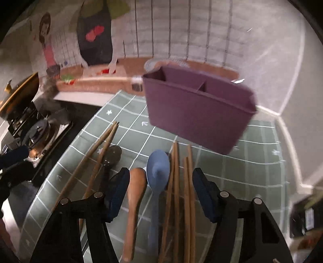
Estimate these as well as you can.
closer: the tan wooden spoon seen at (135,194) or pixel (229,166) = The tan wooden spoon seen at (135,194)
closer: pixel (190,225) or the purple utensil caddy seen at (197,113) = Pixel (190,225)
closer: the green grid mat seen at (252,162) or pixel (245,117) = Pixel (245,117)
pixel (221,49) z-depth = 18.4 cm
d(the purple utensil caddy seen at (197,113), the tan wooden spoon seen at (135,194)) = 14.8 cm
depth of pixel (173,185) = 17.4 cm
